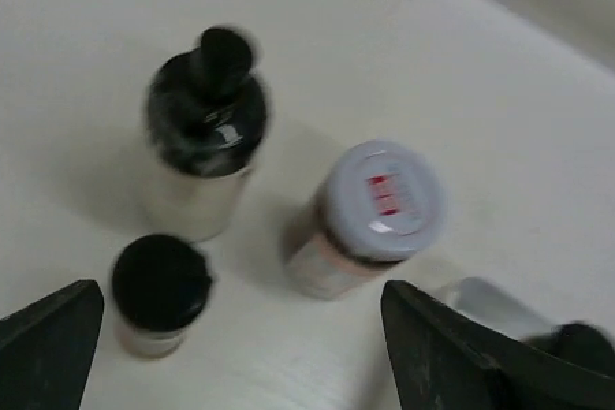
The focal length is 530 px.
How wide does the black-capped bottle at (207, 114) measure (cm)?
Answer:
around 5.3cm
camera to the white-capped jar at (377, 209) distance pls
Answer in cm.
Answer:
around 25.7cm
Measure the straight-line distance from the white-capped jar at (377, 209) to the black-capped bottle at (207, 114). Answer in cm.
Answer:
around 9.4cm
